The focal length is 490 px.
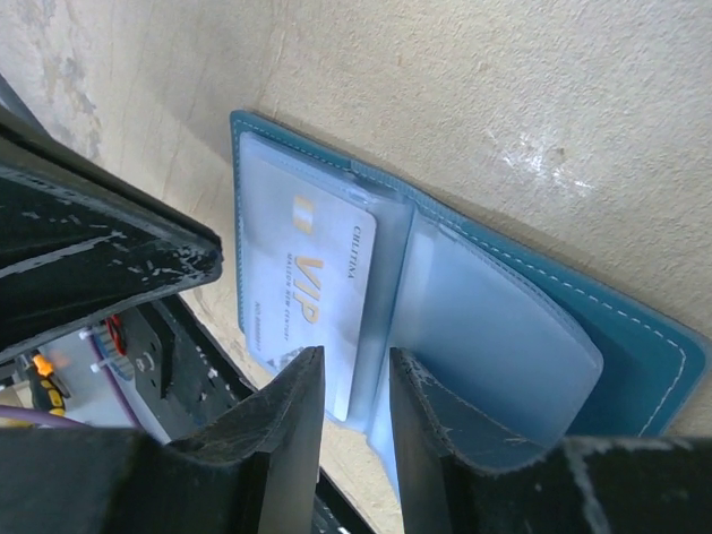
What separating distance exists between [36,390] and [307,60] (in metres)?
0.644

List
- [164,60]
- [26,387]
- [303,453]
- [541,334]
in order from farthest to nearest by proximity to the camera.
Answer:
[26,387] → [164,60] → [541,334] → [303,453]

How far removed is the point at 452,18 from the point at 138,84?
0.175 meters

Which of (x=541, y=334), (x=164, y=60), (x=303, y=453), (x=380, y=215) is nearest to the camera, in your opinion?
(x=303, y=453)

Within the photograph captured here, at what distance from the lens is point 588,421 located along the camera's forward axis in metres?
0.115

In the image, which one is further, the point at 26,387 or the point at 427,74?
the point at 26,387

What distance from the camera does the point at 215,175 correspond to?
21.0 centimetres

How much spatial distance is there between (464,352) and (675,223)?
5.9 cm

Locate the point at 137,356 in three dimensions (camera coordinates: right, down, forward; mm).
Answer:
(-153, 63, 344)

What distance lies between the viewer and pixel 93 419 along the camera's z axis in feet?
1.814

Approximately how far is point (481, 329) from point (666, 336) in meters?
0.041

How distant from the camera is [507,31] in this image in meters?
0.104

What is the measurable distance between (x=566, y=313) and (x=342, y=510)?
170mm

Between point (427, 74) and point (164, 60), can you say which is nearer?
point (427, 74)

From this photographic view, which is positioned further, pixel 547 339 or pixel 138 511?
pixel 547 339

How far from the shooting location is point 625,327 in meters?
0.102

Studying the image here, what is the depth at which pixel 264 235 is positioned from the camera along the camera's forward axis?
17.1 centimetres

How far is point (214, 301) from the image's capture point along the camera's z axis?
25.4cm

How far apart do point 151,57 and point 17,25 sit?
18.6 cm

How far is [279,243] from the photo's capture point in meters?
0.167

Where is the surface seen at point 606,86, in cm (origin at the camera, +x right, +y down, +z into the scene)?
(4.9, -3.5, 9.5)

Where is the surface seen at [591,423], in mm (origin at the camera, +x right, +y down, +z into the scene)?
(56, 37, 115)

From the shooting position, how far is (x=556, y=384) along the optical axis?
11.2cm
